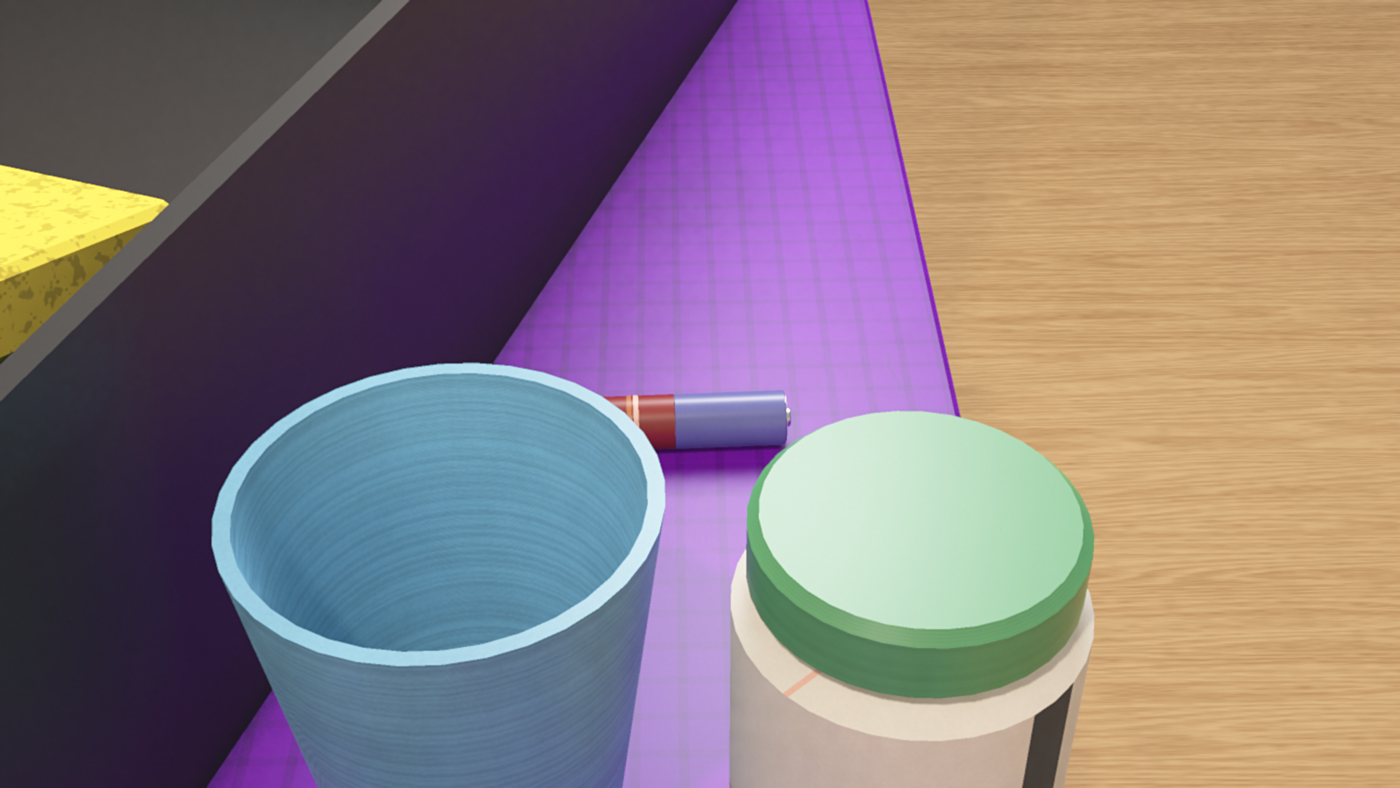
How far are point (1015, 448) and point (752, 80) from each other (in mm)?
344

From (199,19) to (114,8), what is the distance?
36 mm

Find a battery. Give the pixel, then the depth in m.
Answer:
(709, 418), 0.437 m

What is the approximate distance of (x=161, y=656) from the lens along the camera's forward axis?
0.33m

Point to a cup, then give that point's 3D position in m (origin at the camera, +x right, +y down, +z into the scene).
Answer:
[447,563], at (-0.051, 0.035, 0.346)

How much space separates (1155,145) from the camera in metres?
2.24

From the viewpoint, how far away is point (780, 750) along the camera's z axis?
0.28 metres

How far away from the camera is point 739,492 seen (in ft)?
1.42

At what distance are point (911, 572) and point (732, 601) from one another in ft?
0.12

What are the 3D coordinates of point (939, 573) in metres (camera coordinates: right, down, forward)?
(0.037, 0.028, 0.262)

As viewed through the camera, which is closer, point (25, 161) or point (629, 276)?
point (629, 276)

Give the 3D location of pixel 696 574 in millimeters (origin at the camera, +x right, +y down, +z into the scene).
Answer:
(-1, 43, 409)

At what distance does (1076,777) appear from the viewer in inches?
55.89

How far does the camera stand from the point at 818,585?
0.853 ft

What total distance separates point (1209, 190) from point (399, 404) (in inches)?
77.66

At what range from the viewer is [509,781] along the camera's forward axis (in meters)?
0.29

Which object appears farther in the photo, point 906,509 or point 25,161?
point 25,161

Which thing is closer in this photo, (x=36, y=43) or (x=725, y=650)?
(x=725, y=650)

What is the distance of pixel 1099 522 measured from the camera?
1.67 m
